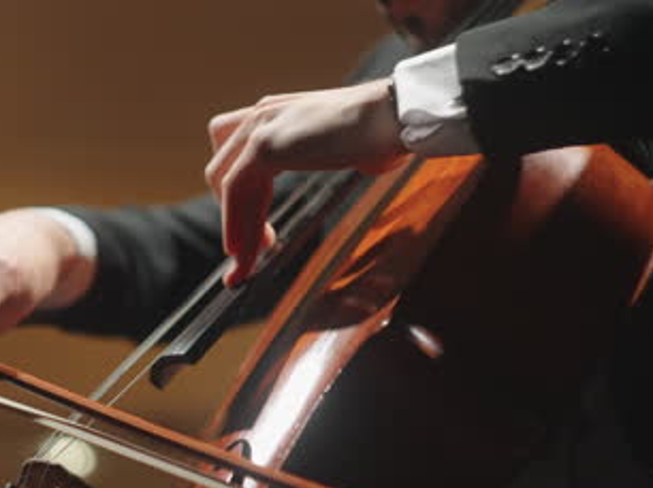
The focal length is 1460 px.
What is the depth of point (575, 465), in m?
1.443
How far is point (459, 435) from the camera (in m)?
1.163
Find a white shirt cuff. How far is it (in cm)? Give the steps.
Location: (434, 105)
Edge pixels: (421, 54), (444, 154)
Apparent span = sqrt((444 - 421)^2 + (154 - 54)^2) = 103 px
Real span ≈ 8.0 cm
Depth = focal length * real span / apparent span = 1460 * 8.0 / 103 = 113.4 cm
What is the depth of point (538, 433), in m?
1.161
